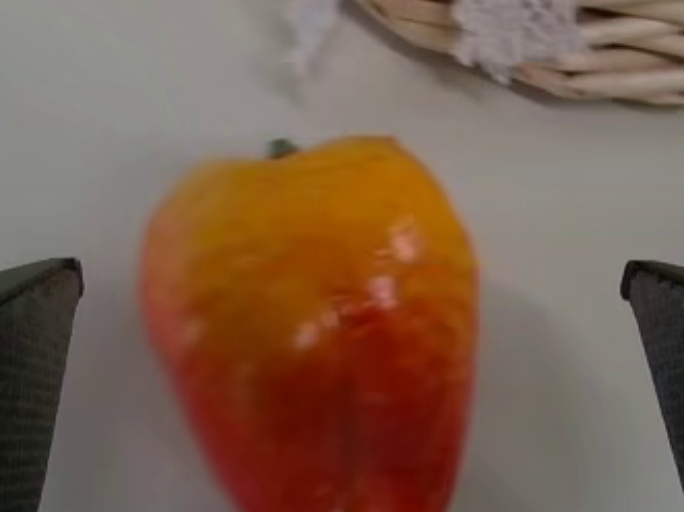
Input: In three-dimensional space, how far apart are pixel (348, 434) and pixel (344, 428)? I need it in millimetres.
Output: The Euclidean distance from pixel (348, 434) to pixel (344, 428) measures 1 millimetre.
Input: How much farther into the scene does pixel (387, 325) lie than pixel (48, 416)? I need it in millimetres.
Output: The range offset of pixel (387, 325) beyond pixel (48, 416) is 30 millimetres.
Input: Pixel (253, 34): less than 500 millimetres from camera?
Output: yes
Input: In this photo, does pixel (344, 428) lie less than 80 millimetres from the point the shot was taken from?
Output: no
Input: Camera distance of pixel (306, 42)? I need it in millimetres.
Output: The distance from the camera to pixel (306, 42) is 199 millimetres.
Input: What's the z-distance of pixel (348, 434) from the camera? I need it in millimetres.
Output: The depth at pixel (348, 434) is 117 millimetres.
